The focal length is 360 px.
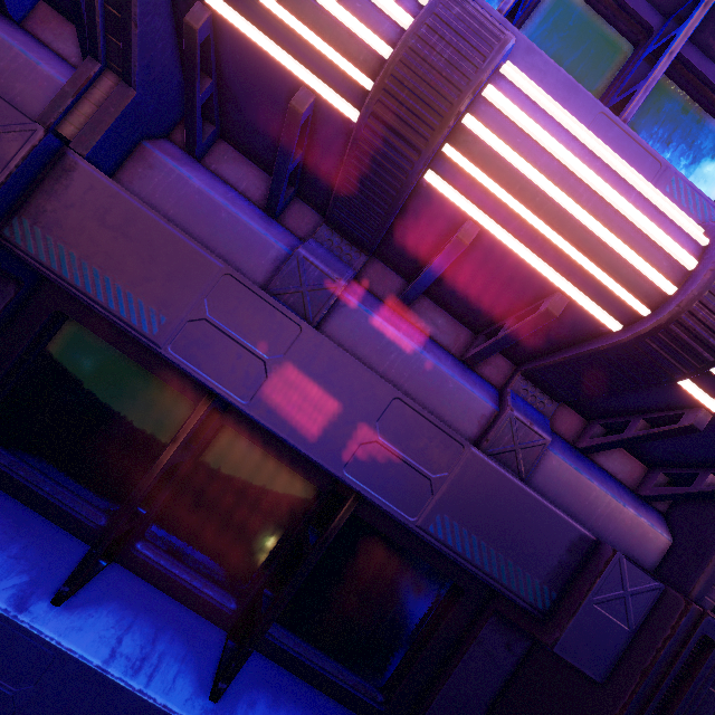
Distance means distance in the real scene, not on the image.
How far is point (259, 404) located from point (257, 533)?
1.34 metres

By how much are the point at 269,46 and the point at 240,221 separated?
963 millimetres

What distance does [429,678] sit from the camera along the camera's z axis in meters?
2.84

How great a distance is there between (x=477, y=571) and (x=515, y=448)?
0.85 m

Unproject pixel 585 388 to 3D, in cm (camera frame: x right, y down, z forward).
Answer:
(157, 21, 246)

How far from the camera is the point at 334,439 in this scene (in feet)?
7.27

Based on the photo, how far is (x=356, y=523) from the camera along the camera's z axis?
2951 millimetres

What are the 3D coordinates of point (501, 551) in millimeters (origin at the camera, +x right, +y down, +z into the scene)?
(936, 1264, 2332)

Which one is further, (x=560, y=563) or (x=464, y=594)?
(x=464, y=594)

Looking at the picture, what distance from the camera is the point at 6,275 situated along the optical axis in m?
2.40

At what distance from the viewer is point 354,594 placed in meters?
2.95

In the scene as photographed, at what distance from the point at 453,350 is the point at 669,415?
1.43 metres

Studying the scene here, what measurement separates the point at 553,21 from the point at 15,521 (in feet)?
18.8

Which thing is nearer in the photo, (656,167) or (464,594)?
(656,167)

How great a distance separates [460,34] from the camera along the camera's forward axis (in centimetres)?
162

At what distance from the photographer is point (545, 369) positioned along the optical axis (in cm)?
254

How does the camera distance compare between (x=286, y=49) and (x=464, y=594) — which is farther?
(x=464, y=594)

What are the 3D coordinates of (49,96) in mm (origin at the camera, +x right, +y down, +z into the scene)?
(-1981, -1679, 2301)

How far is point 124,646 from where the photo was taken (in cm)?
224

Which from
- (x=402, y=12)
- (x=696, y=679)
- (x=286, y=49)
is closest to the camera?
(x=402, y=12)

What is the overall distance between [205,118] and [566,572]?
393cm

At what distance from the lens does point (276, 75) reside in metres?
1.95

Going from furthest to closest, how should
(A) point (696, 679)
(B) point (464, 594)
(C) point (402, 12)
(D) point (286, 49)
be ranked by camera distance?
(B) point (464, 594) → (A) point (696, 679) → (D) point (286, 49) → (C) point (402, 12)
